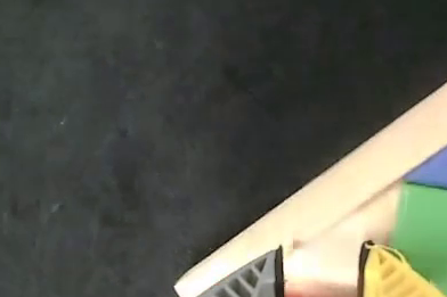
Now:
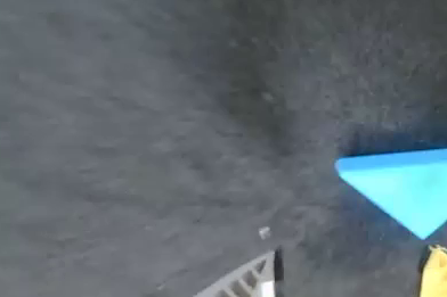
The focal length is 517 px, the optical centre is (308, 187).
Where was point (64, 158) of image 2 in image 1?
out of view
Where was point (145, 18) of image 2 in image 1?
out of view
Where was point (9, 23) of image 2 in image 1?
out of view
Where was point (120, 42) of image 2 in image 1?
out of view
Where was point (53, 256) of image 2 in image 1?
out of view
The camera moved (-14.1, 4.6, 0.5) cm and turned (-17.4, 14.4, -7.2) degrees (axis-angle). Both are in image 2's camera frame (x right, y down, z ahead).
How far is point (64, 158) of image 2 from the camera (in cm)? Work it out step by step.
Same point in image 1: out of view, so can't triangulate
Depth: about 13.9 cm
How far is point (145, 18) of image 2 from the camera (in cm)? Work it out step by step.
Same point in image 1: out of view, so can't triangulate
Depth: about 12.1 cm
